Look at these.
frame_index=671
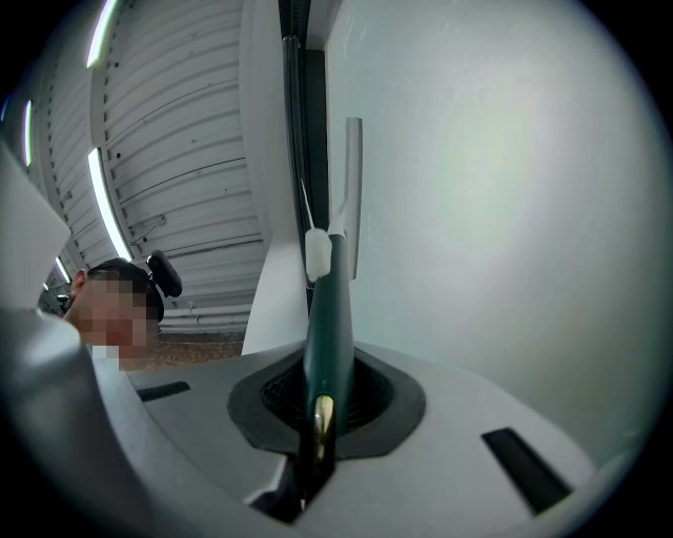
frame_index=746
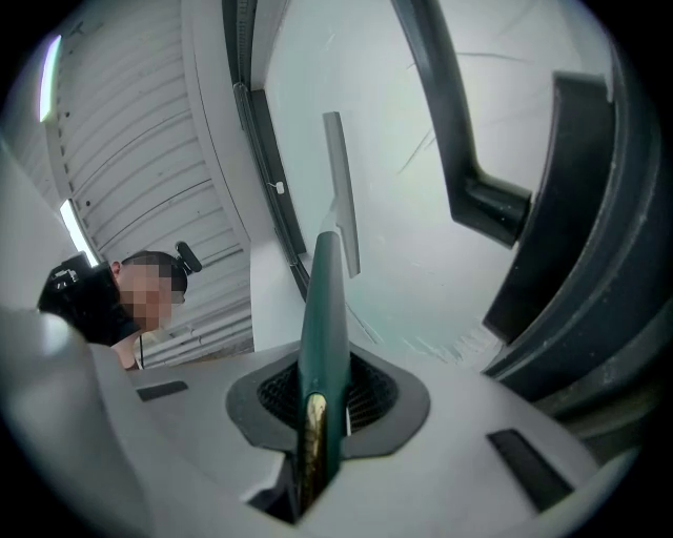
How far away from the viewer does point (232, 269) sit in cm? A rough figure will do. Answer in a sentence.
From where the picture was taken, point (232, 269) is about 166 cm away.
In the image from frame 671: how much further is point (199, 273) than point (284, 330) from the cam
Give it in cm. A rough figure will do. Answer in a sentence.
Measured from the camera, point (199, 273) sits behind point (284, 330) by 102 cm.
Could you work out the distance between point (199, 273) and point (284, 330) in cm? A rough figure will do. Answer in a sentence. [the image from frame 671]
In the real scene, point (199, 273) and point (284, 330) are separated by 176 cm, point to point.
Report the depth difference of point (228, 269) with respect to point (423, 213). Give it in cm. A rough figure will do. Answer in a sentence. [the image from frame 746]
Relative to the camera, point (228, 269) is deeper than point (423, 213) by 152 cm.
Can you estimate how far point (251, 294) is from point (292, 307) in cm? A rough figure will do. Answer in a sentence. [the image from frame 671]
Point (292, 307) and point (251, 294) are 154 cm apart.
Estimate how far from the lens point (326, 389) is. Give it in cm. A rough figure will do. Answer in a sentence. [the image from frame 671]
The camera sees point (326, 389) at a depth of 7 cm.
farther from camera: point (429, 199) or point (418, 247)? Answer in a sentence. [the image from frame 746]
From the camera's viewpoint, the farther of point (429, 199) and point (418, 247) is point (418, 247).
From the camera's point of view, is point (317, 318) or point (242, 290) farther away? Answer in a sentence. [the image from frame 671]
For point (242, 290) versus point (317, 318), the deeper object is point (242, 290).
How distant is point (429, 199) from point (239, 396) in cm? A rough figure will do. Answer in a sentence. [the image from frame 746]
A straight line from point (239, 396) to point (429, 199) would be 17 cm long.
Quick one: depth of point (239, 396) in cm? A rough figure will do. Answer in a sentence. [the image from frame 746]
Measured from the camera, point (239, 396) is 5 cm away.
